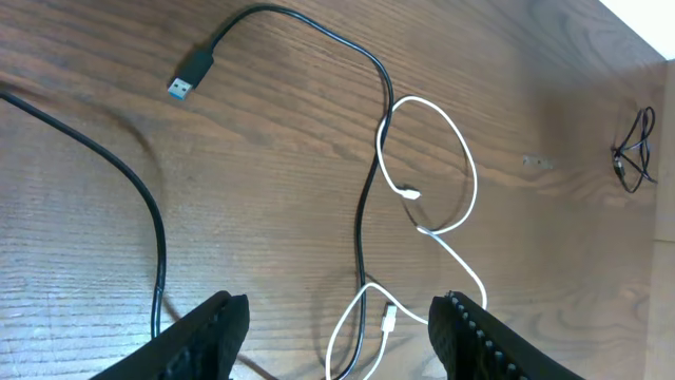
In the tool frame, the black USB plug located at <195, 67> is offset from the fingertips by 0.106 m to the left, 0.043 m up and 0.194 m forward.
The lateral offset of the small white plug located at <390, 315> from the gripper fingertips is 0.054 m to the right.
To line up on the small white plug located at <390, 315>, the camera view shows the gripper should go down.
The axial distance from the jaws to the small white plug located at <390, 315> is 0.195 m.
